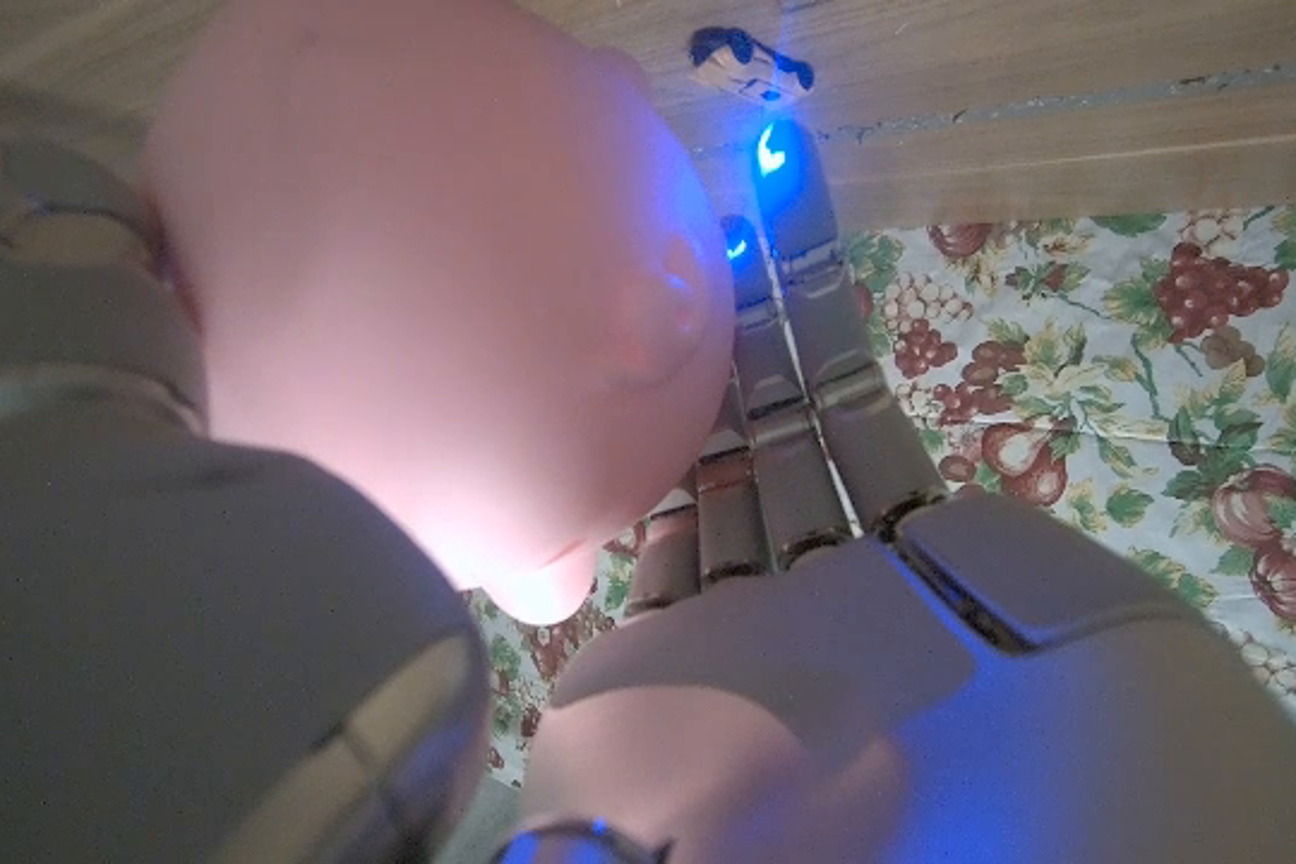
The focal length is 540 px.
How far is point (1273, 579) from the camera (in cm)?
47.9
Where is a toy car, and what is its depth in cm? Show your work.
Position in the image: (750, 51)
Endpoints: (687, 45), (812, 87)
Apparent span = sqrt((812 - 687)^2 + (87 - 45)^2) = 132 px
True span ≈ 6.8 cm
Distance = focal length * true span / apparent span = 540 * 6.8 / 132 = 27.8 cm
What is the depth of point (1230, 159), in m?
0.374
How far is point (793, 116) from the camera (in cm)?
33.8
